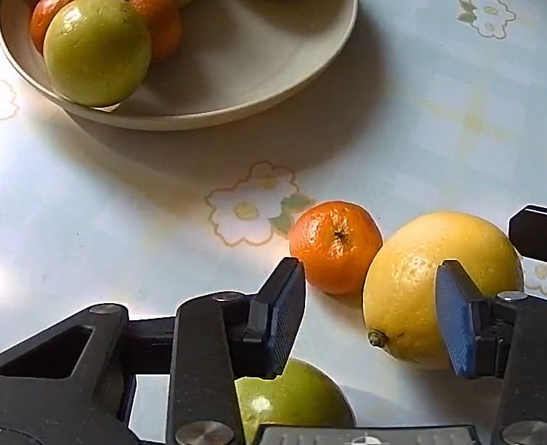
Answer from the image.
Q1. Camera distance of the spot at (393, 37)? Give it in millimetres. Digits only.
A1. 304

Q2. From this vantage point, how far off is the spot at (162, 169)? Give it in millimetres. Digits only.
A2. 245

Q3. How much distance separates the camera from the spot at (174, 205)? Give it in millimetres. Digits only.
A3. 237

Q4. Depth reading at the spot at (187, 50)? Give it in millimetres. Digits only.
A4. 276

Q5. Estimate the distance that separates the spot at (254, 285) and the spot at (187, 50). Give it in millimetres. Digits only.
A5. 130

